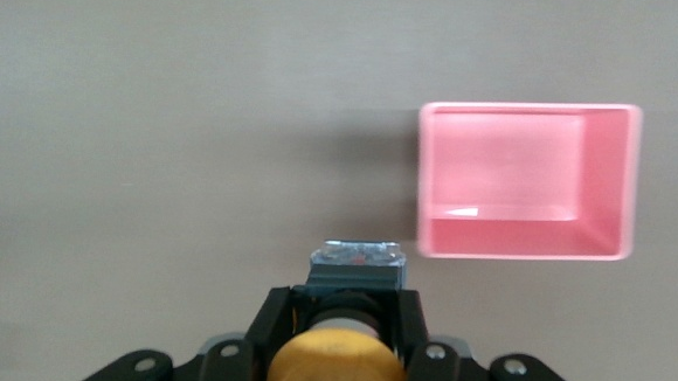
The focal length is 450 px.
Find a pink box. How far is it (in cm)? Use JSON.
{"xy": [523, 180], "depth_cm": 37.7}
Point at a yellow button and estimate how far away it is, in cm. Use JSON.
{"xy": [336, 379], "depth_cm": 11.4}
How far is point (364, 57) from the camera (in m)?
0.372
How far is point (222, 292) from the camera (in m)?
0.397
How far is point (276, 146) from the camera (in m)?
0.382
